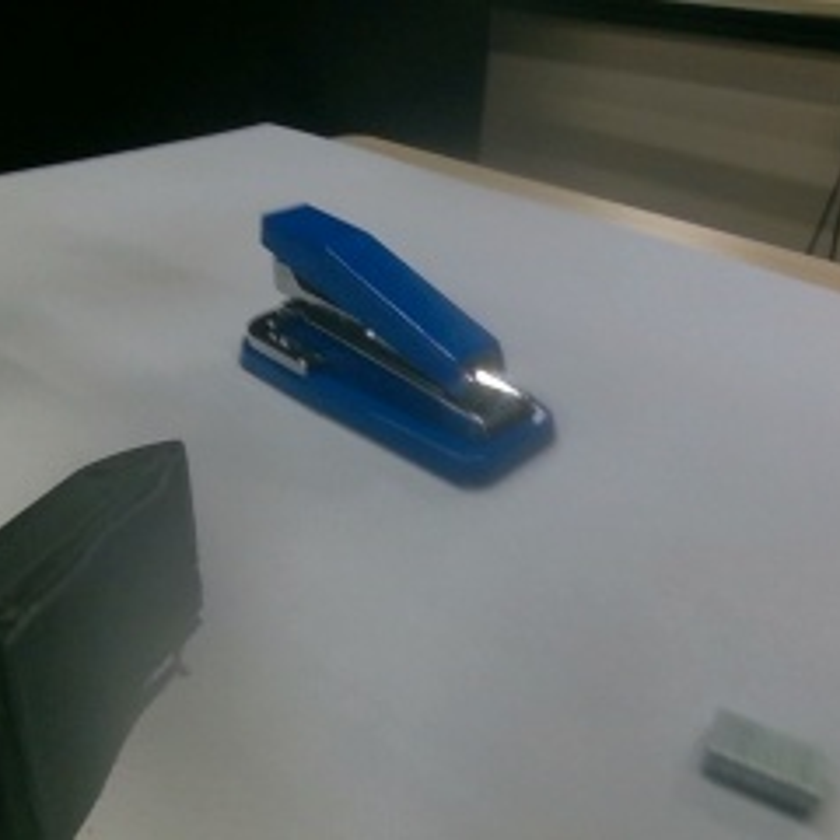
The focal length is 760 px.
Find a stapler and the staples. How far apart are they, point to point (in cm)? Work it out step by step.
Stapler: pixel (393, 348), depth ≈ 27.1 cm
Staples: pixel (764, 764), depth ≈ 16.6 cm
Offset in the image plane ≈ 13.7 cm
Depth offset = 27.1 - 16.6 = 10.5 cm
Total distance = √(offset in the image plane² + depth offset²) = √(13.7² + 10.5²) = 17.3 cm
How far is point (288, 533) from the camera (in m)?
0.232
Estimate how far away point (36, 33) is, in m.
0.807
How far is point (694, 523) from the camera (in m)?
0.241
